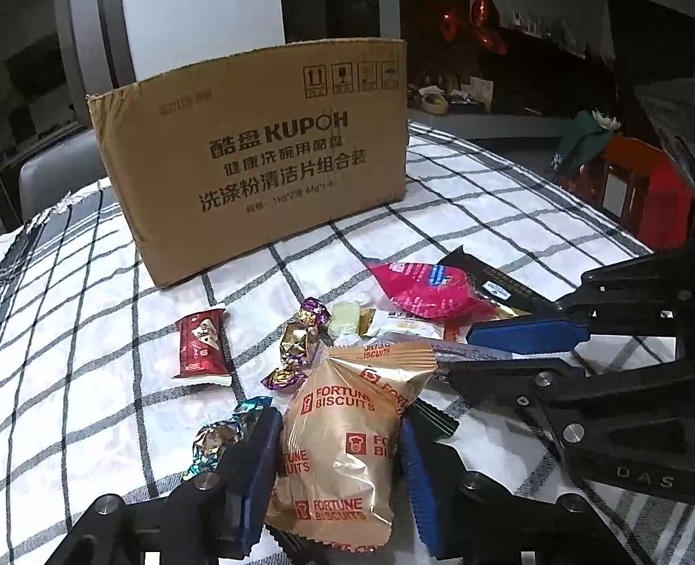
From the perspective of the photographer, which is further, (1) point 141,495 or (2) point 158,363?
(2) point 158,363

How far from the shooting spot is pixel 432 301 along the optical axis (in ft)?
0.608

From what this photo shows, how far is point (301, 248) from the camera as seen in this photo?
271mm

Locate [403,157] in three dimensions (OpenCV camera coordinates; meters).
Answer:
(0.050, -0.113, 0.296)

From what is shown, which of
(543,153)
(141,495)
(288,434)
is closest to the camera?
(288,434)

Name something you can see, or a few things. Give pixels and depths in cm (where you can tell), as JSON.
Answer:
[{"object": "cardboard box", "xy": [253, 165], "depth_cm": 22.6}, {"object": "small foil candy", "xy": [220, 438]}, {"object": "checked desk", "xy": [62, 306], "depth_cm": 24.0}]

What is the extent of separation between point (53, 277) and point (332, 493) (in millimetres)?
382

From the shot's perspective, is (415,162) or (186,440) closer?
(186,440)

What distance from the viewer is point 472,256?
240mm

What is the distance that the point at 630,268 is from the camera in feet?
0.411

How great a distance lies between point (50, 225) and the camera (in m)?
0.407

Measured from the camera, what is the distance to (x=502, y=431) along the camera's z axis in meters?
0.146

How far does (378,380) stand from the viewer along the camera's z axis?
0.357 ft

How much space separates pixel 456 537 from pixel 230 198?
233 mm

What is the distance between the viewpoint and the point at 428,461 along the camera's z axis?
8.2 centimetres

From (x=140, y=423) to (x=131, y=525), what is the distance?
0.121m

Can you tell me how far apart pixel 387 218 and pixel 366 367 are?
210mm

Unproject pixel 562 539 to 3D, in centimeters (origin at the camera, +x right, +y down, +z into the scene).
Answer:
(4.9, 5.4, 4.9)
